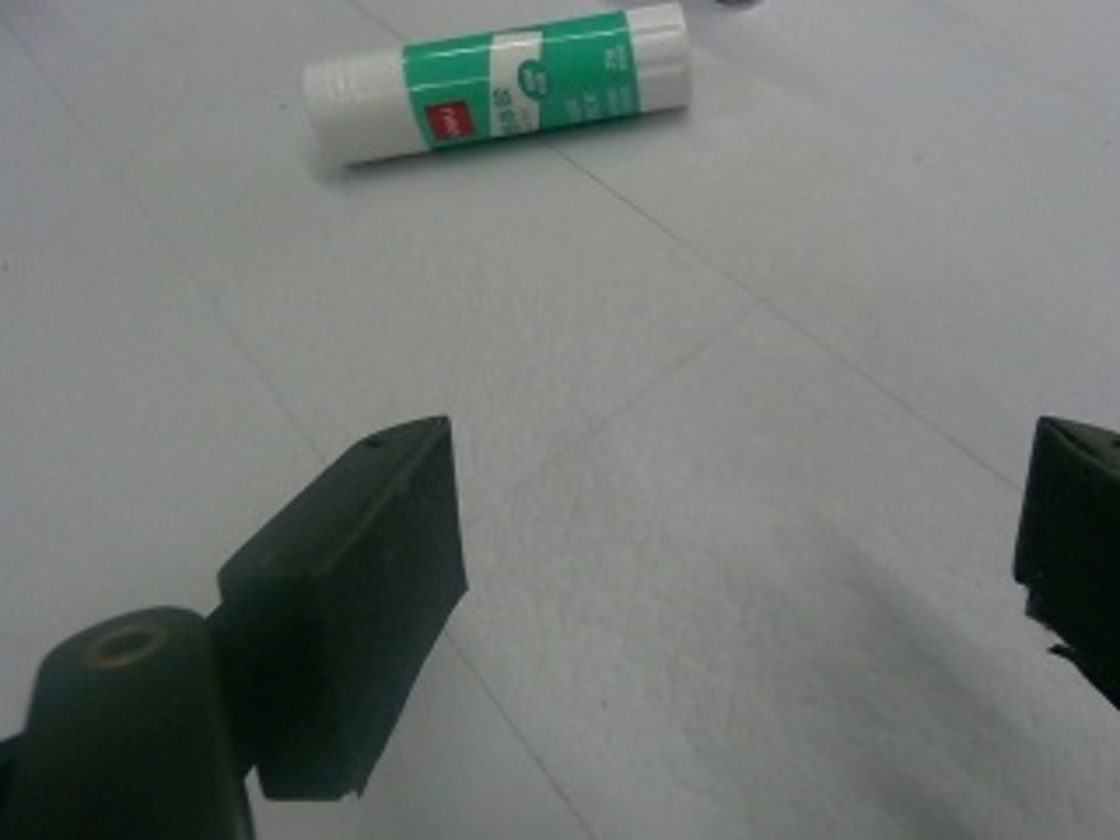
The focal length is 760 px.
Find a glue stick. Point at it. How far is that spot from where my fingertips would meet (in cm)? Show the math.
Where the fingertips would meet: pixel (730, 463), depth ~ 11.2 cm
Glue stick: pixel (439, 96), depth ~ 18.8 cm
Forward = object depth - fingertip depth = 18.8 - 11.2 = 7.6 cm
Right of the fingertips ~ -6.6 cm
Down from the fingertips ~ -8.7 cm
Straight-line distance = sqrt(forward**2 + right**2 + down**2) = sqrt(7.6**2 + (-6.6)**2 + (-8.7)**2) = 13.3 cm
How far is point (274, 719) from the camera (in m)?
0.065
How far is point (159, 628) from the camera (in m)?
0.062
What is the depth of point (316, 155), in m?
0.209
